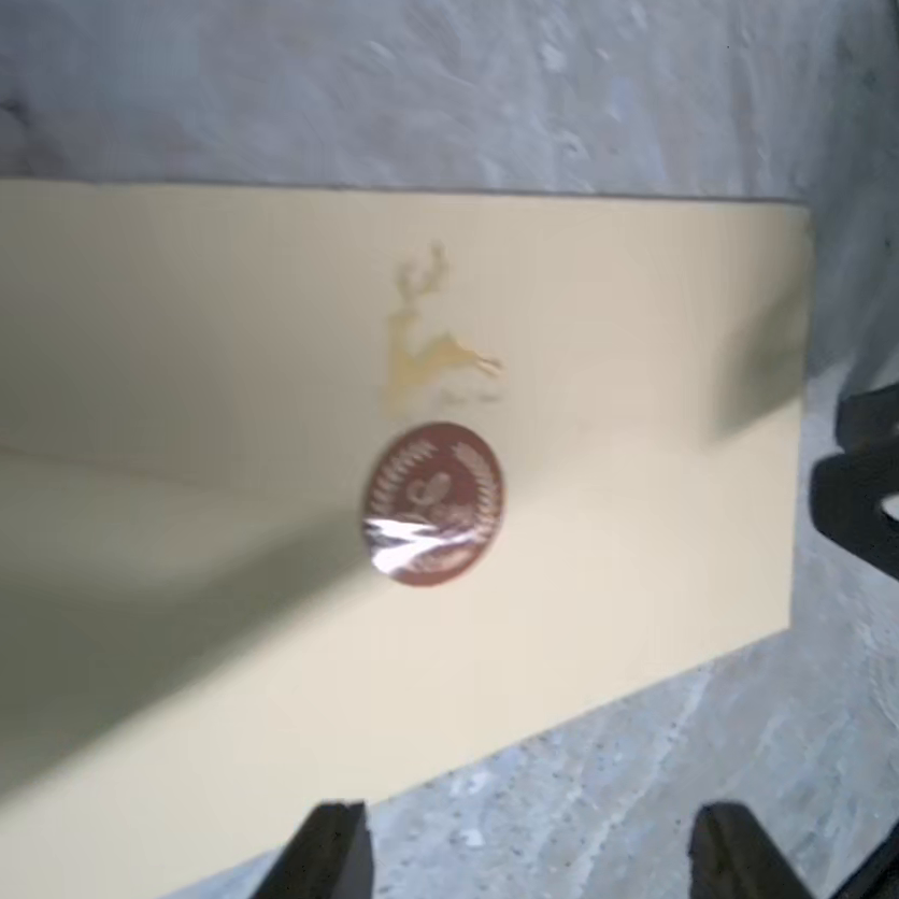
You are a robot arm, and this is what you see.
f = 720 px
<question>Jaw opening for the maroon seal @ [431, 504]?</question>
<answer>Somewhere near 29 mm.</answer>
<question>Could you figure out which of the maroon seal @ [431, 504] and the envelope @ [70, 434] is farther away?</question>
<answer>The maroon seal is deeper.</answer>
